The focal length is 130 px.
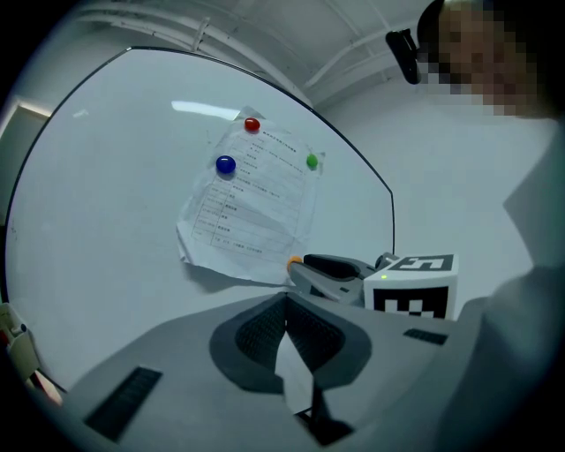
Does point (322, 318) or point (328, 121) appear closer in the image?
point (322, 318)

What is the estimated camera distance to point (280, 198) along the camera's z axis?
8.77 inches

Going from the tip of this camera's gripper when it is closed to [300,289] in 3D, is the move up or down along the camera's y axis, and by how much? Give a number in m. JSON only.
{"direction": "down", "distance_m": 0.028}

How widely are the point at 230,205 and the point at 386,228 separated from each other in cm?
57.0

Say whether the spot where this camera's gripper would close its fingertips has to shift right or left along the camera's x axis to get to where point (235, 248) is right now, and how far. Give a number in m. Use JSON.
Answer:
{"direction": "left", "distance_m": 0.073}

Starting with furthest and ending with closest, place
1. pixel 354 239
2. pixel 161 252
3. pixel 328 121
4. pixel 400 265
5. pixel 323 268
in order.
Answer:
pixel 328 121 → pixel 354 239 → pixel 323 268 → pixel 161 252 → pixel 400 265

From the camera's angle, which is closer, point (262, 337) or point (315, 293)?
point (262, 337)

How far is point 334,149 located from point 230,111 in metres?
0.279

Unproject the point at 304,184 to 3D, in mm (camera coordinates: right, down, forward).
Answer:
(41, -83, 255)

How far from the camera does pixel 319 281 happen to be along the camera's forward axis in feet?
0.463

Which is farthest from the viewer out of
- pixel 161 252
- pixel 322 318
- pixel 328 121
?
pixel 328 121

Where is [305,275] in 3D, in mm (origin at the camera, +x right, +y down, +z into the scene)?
(26, 60, 155)

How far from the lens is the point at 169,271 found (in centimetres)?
13.1

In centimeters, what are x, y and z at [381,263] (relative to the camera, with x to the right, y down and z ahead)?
(10.6, 4.0, 12.1)

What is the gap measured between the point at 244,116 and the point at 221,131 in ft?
0.204

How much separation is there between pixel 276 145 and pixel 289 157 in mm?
34

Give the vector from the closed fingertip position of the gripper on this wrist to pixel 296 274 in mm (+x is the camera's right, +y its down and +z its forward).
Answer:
(9, 11, 61)

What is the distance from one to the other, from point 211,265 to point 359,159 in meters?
0.537

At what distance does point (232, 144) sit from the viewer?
0.190m

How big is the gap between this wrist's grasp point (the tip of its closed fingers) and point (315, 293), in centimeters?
4.4

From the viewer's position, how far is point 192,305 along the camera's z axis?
0.139 meters

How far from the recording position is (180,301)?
13.2 centimetres

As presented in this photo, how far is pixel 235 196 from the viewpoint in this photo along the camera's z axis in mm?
185

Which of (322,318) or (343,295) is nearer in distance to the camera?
(322,318)

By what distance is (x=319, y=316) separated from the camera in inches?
2.77

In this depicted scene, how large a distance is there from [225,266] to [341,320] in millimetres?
146

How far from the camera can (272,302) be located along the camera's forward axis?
9.1 centimetres
